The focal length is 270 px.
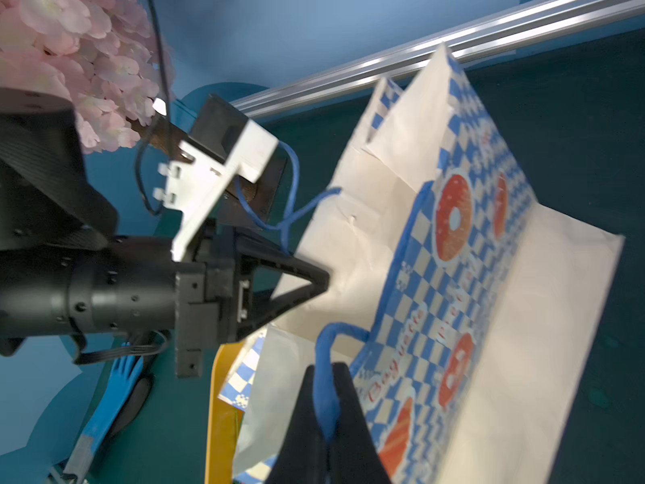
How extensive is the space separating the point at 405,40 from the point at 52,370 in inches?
34.20

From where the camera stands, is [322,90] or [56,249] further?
[322,90]

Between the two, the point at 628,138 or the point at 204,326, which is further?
the point at 628,138

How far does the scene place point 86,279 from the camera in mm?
152

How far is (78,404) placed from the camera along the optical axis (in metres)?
0.586

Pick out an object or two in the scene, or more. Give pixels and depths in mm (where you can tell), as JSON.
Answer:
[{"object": "blue handle", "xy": [324, 376], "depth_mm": 78}, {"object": "cream checkered paper bag", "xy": [368, 234]}]

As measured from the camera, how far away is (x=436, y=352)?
20.1 centimetres

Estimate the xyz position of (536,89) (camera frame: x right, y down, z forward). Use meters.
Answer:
(0.277, -0.184, 0.353)

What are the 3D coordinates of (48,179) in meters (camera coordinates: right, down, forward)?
(-0.134, -0.029, 0.127)

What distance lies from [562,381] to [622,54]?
35.4cm

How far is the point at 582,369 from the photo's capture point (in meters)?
0.255

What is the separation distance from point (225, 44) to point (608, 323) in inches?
24.82

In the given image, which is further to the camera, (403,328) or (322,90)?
(322,90)

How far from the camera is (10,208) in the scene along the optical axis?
12.7cm

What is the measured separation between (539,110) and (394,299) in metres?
0.351

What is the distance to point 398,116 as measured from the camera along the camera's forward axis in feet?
0.635

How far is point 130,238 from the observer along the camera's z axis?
6.73 inches

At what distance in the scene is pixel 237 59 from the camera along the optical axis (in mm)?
498
